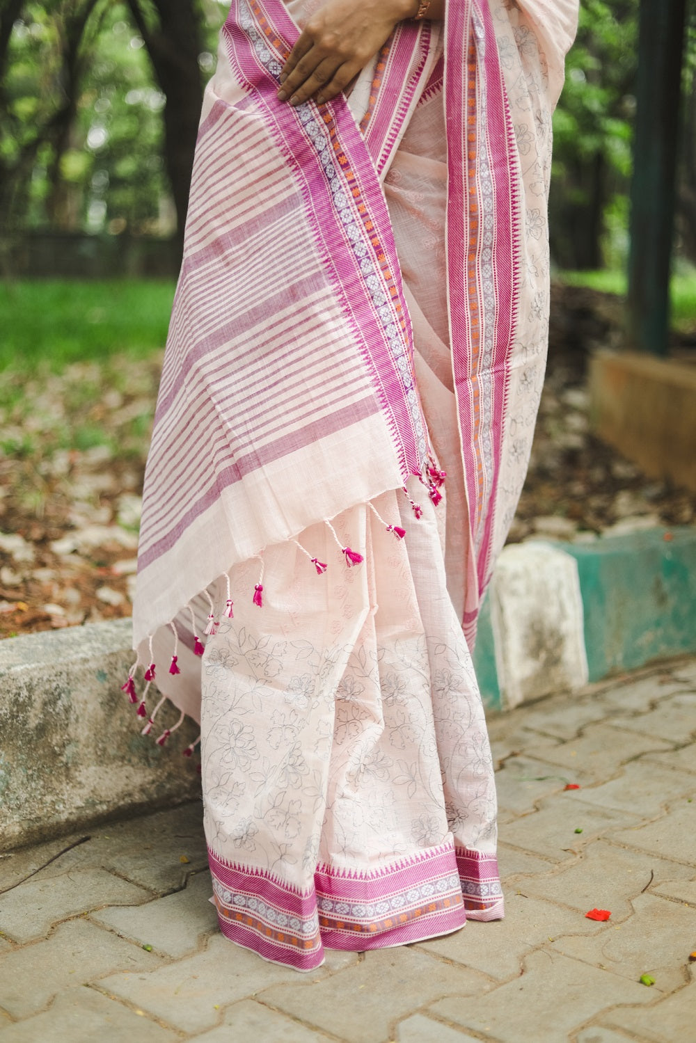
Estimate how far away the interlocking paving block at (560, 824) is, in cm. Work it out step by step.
Endpoints: (499, 840), (640, 818)
Physical span ≈ 31.6 cm
Apparent span = √((640 − 499)² + (840 − 818)²) = 143 px
Focal length ≈ 1110 px
Depth = focal length × physical span ÷ apparent span = 1110 × 31.6 ÷ 143 = 245.3 cm
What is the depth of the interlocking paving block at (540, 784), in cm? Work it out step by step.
Endpoints: (495, 780), (577, 780)
Physical span ≈ 19.9 cm
Apparent span = 577 − 495 = 82 px
Depth = focal length × physical span ÷ apparent span = 1110 × 19.9 ÷ 82 = 269.4 cm
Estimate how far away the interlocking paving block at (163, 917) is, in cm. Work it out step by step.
Endpoints: (91, 917), (209, 873)
Physical span ≈ 23.1 cm
Apparent span = √((209 − 91)² + (917 − 873)²) = 126 px
Depth = focal length × physical span ÷ apparent span = 1110 × 23.1 ÷ 126 = 203.5 cm
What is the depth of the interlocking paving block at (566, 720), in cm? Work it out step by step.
Endpoints: (523, 727), (597, 700)
Physical span ≈ 22.4 cm
Apparent span = √((597 − 523)² + (727 − 700)²) = 79 px
Depth = focal length × physical span ÷ apparent span = 1110 × 22.4 ÷ 79 = 314.7 cm
